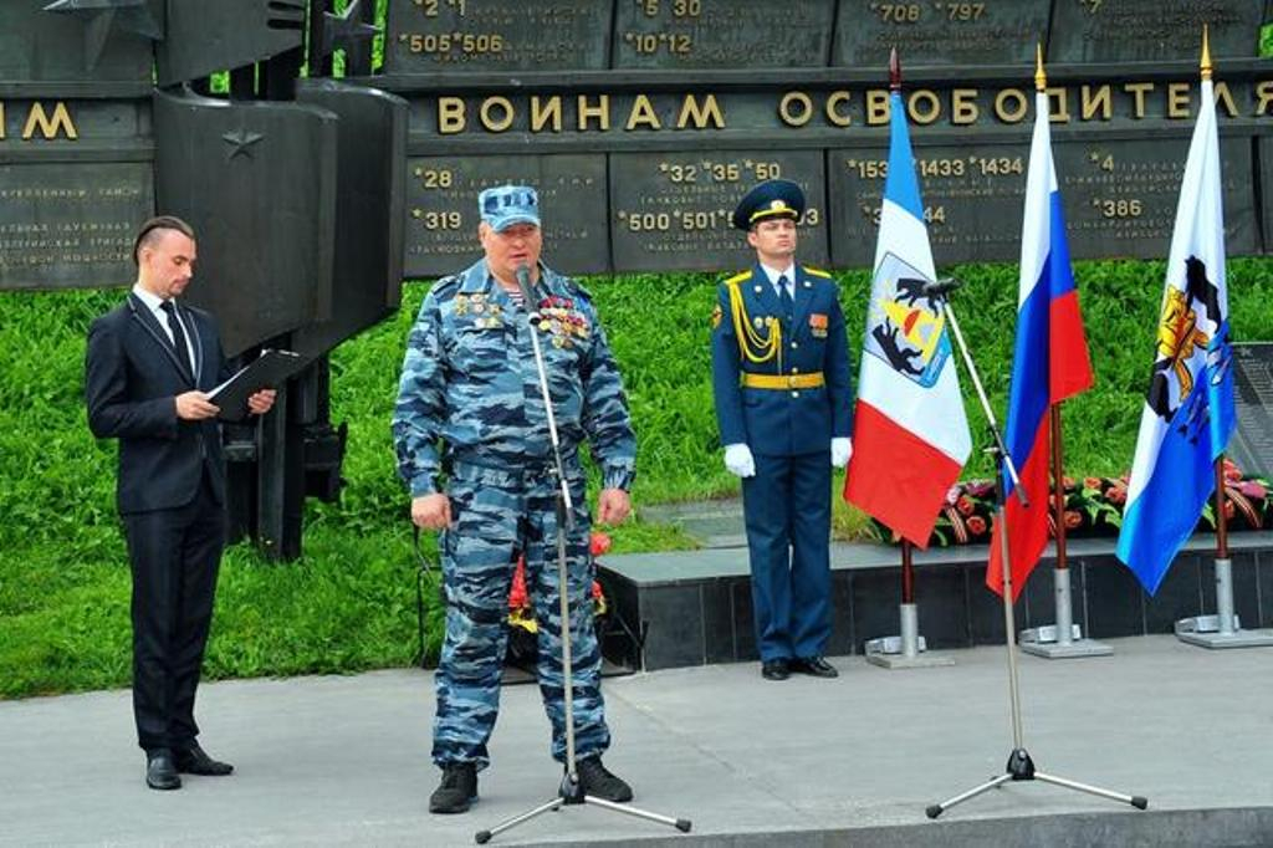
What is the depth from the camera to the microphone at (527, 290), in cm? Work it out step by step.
Opposite edges: (519, 263), (534, 319)
True size across the view ~ 16.0 cm
Size in pixels = sqrt((534 - 519)**2 + (319 - 263)**2) = 58 px
Focal length ~ 3320 px
Depth = focal length * true size / size in pixels = 3320 * 16.0 / 58 = 915.9 cm
